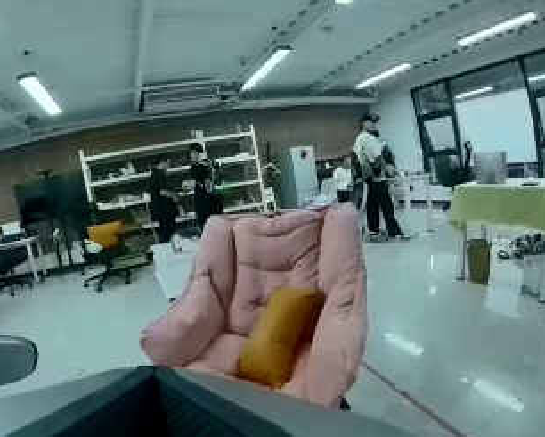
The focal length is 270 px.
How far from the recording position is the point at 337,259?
948mm

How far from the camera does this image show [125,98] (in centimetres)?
387.7

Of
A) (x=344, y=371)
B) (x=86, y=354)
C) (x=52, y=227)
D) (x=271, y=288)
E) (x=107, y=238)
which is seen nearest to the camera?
(x=344, y=371)

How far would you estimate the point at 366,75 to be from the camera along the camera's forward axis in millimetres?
5200

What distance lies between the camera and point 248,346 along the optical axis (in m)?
0.816

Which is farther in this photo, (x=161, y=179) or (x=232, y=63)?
(x=232, y=63)

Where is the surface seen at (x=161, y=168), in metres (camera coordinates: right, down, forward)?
(-1.445, -0.698, 3.372)

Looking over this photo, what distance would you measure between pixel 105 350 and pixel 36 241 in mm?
3306

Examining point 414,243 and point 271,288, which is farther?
point 414,243

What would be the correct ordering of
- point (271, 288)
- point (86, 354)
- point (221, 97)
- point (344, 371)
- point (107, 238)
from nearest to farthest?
1. point (344, 371)
2. point (271, 288)
3. point (86, 354)
4. point (107, 238)
5. point (221, 97)

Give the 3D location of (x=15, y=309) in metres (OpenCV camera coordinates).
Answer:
(-2.918, 1.094, 2.058)

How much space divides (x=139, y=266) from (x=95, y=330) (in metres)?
1.759

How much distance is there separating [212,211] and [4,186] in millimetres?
3927

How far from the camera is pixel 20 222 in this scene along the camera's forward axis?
3.139 metres

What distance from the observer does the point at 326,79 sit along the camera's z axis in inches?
213.46

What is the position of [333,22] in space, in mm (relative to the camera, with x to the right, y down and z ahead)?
(968, -2510, 3325)

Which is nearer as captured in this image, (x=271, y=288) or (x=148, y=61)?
(x=271, y=288)

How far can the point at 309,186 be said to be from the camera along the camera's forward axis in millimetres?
5230

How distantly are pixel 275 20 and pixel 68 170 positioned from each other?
13.045 ft

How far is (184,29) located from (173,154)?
7.084 feet

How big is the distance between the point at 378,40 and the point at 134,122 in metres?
4.297

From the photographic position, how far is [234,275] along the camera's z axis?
110.2cm

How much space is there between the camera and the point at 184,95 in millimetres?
4122
